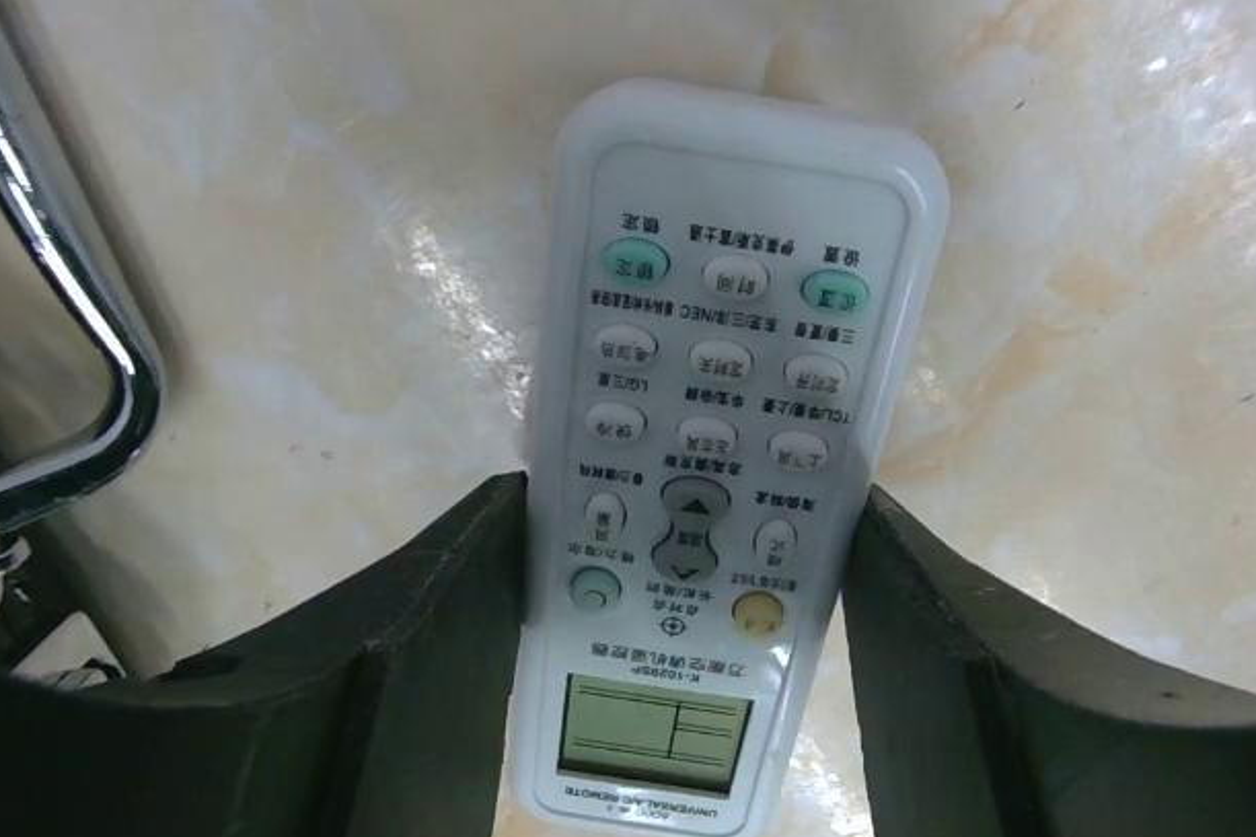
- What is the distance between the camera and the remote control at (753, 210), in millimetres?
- approx. 109 mm
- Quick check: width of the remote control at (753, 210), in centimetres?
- approx. 4.7 cm
